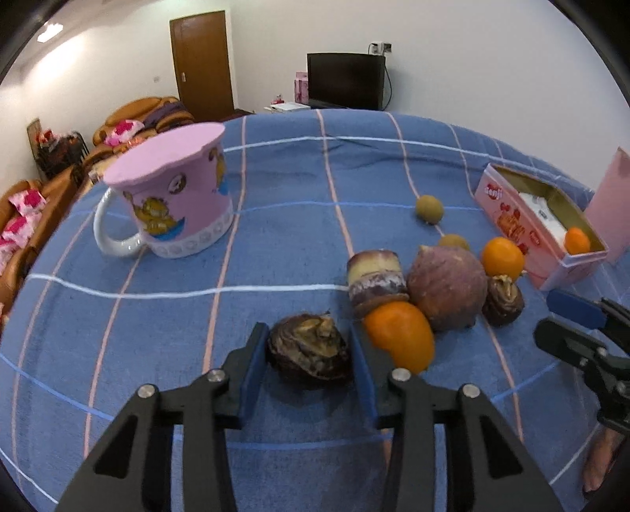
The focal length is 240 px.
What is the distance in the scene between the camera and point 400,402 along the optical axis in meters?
0.07

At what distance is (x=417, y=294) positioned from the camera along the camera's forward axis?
0.11 metres

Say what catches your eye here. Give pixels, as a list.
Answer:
- dark water chestnut (309, 352)

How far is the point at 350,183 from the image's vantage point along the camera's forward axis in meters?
0.23

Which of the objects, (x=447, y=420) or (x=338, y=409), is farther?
(x=338, y=409)

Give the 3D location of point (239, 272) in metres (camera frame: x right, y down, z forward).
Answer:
(-0.047, 0.002, 0.159)

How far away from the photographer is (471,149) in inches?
9.42

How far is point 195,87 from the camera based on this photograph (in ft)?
8.75

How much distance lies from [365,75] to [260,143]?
146.3 cm

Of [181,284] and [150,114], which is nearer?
[181,284]

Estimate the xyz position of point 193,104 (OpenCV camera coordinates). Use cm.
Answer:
(-183.2, -262.8, 285.6)

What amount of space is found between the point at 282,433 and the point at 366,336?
61 mm

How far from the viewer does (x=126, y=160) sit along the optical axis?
13.1 centimetres

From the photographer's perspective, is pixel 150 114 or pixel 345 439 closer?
pixel 345 439

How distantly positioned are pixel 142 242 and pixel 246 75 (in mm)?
3798

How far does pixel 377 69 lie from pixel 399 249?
150.7 cm

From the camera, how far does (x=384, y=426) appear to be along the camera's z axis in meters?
0.07

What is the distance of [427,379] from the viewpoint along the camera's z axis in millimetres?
111
